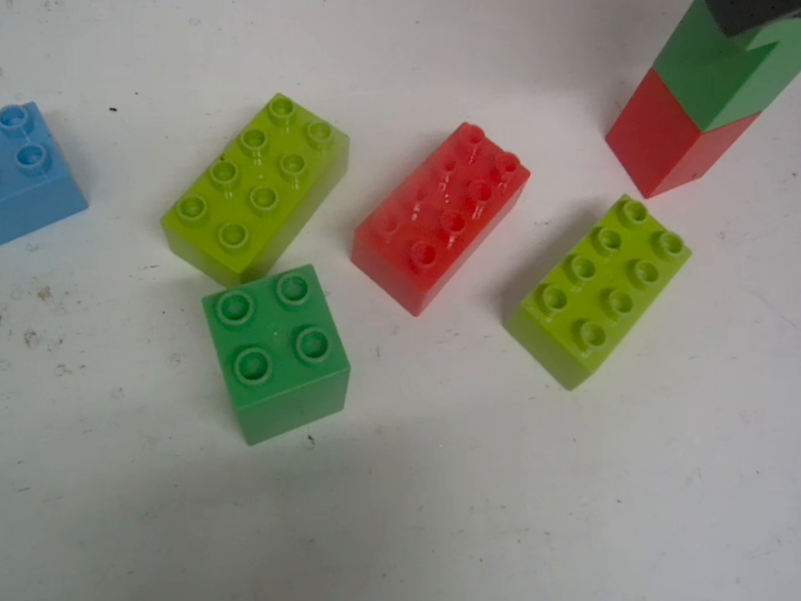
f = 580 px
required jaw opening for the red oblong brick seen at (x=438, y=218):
3.2 centimeters
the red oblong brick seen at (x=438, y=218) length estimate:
6.7 centimeters
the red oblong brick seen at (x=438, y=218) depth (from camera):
20.0 centimeters
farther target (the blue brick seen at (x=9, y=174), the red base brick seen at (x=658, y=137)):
the red base brick
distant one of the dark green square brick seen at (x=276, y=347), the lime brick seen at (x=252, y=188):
the lime brick
